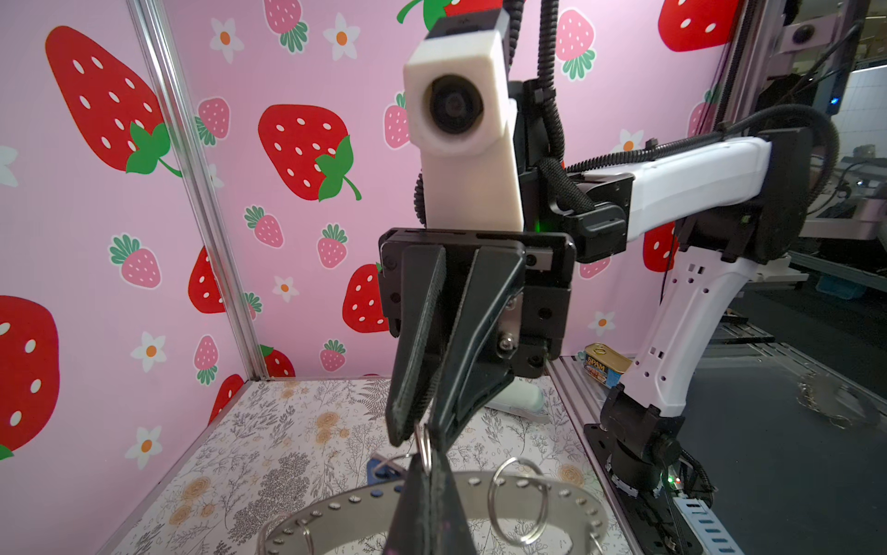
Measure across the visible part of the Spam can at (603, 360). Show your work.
Actual span ≈ 7.2 cm
Edges: (592, 377), (611, 349)
Apparent span = √((611 − 592)² + (377 − 349)²) = 34 px
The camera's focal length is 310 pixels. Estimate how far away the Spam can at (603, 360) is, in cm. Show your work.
Distance = focal length × actual span ÷ apparent span = 310 × 7.2 ÷ 34 = 65.6 cm
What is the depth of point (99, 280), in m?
0.470
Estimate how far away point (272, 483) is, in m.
0.512
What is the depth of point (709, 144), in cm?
28.6
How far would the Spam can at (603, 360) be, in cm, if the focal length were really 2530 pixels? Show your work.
Distance = focal length × actual span ÷ apparent span = 2530 × 7.2 ÷ 34 = 535.8 cm
